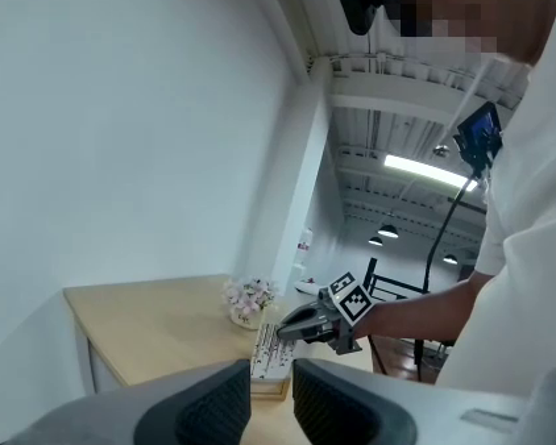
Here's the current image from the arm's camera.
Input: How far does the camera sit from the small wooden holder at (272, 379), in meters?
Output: Approx. 0.35 meters.
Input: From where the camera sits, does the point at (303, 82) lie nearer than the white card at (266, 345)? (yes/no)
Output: No.
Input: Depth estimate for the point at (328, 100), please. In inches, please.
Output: Approx. 74 inches.
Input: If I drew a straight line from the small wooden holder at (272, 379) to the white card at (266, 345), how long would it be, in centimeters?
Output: Approx. 9 centimeters.
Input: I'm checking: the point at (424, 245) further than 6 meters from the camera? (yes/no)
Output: No.
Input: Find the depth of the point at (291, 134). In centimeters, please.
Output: Approx. 164 centimeters.
